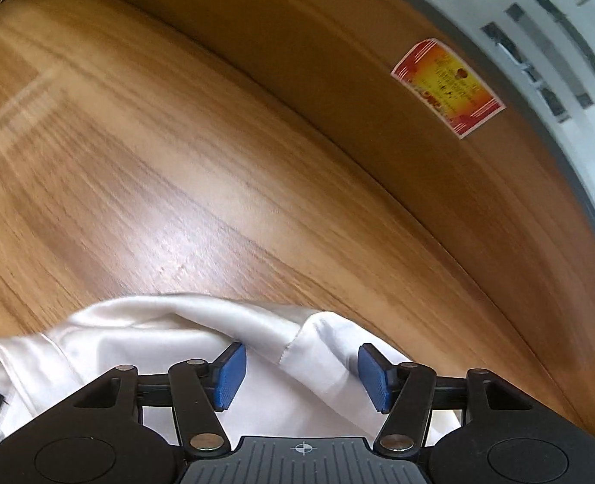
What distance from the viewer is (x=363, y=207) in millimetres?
243

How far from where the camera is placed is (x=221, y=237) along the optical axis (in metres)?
0.192

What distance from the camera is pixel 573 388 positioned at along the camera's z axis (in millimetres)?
279

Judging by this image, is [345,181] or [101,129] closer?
[101,129]

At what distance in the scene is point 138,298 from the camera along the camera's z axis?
0.141 meters

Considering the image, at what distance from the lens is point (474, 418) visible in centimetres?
6.0

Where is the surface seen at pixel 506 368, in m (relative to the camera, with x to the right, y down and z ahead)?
(0.211, 0.123, 0.262)

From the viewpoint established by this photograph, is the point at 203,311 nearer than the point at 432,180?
Yes

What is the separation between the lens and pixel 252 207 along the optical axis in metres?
0.207

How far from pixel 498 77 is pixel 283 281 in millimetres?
181

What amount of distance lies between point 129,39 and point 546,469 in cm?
33.6

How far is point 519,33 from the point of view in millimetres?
123

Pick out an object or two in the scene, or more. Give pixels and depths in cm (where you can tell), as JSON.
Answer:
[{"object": "white satin garment", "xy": [143, 342]}, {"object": "glossy wood-grain table", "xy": [177, 165], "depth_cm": 19.5}, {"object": "red-and-yellow sticker", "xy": [447, 86], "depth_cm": 16.7}]

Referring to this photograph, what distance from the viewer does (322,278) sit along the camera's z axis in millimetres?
211

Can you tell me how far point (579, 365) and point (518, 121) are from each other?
304mm

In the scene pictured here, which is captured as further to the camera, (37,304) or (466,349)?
(466,349)

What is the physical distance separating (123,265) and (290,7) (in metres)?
0.191

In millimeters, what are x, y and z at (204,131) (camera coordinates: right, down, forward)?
(-64, -77, 210)
